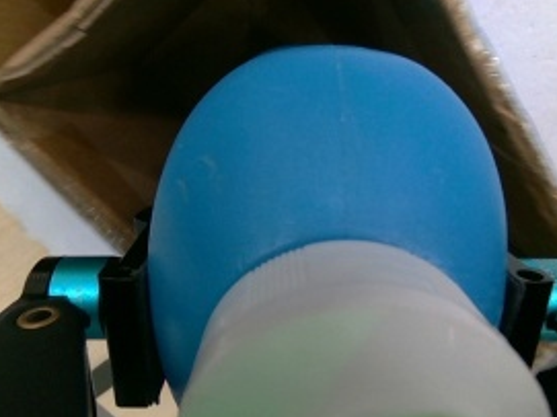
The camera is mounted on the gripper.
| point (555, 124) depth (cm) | 27.6 |
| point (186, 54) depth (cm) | 25.4 |
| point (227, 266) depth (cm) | 8.4 |
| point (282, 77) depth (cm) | 9.3 |
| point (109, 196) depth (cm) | 11.9 |
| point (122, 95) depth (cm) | 18.2 |
